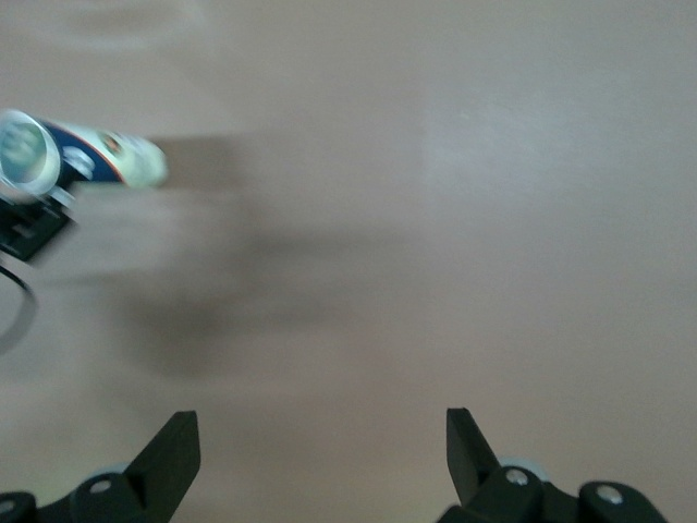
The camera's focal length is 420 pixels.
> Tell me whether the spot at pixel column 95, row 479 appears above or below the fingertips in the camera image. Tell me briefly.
The spot at pixel column 95, row 479 appears below the fingertips in the camera image.
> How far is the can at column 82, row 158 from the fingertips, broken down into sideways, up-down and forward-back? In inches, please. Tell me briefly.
I'd say 11.0 inches to the left, 5.5 inches up and 12.2 inches forward.
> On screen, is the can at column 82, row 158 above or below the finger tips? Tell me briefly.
The can at column 82, row 158 appears above the finger tips in the image.
